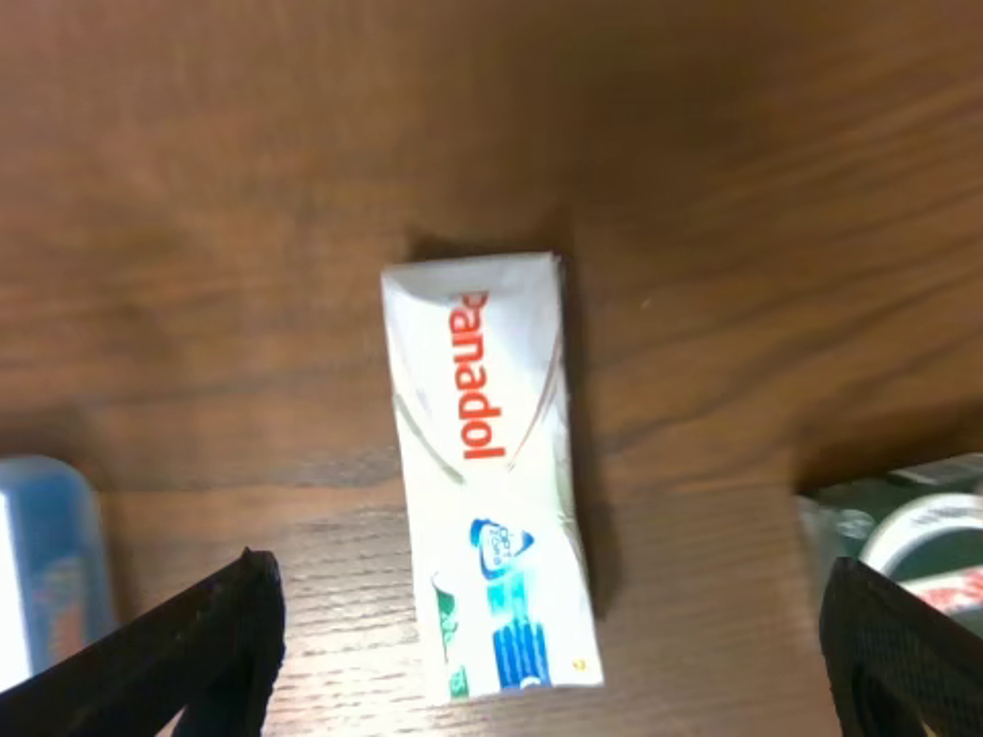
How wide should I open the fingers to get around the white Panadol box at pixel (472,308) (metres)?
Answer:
0.044
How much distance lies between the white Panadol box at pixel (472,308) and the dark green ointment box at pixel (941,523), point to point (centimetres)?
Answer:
14.4
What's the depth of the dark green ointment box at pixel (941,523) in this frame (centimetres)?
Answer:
18.6
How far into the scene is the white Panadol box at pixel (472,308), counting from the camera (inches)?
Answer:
7.1
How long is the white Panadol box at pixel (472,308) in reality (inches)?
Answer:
4.7
